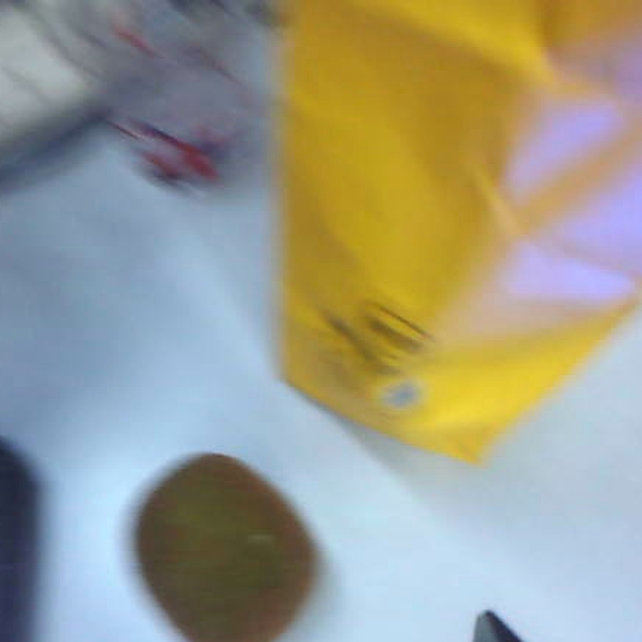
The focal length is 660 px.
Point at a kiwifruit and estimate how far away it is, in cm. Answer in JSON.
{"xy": [224, 554], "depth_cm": 21.9}
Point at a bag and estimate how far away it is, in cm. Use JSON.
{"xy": [418, 220], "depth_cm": 13.8}
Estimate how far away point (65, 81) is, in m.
0.340
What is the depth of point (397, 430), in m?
0.255
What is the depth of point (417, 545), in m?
0.262
